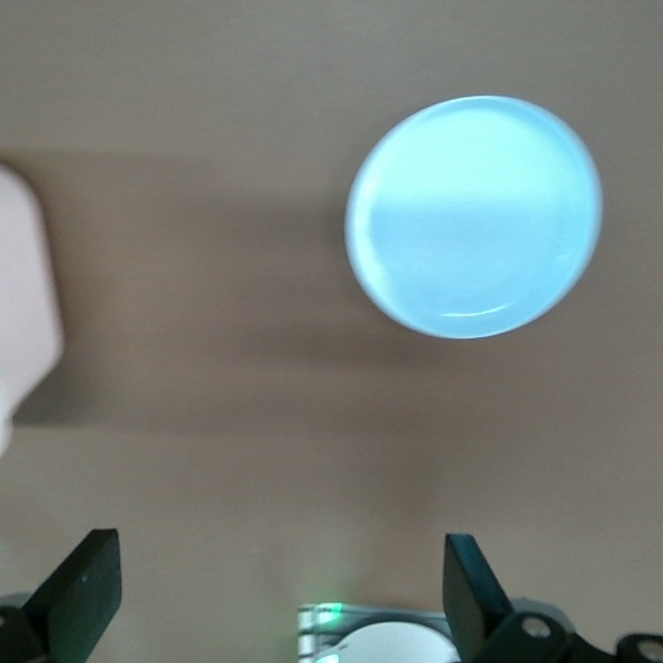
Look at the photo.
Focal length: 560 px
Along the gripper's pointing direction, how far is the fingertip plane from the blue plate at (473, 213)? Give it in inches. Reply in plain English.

In the pointing direction, the distance still to close between the jaws and the blue plate at (473, 213) is 11.1 inches.

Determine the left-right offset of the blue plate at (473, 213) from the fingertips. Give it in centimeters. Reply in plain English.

Lining my fingers up with the blue plate at (473, 213) takes a sideways move of 13.1 centimeters to the right.

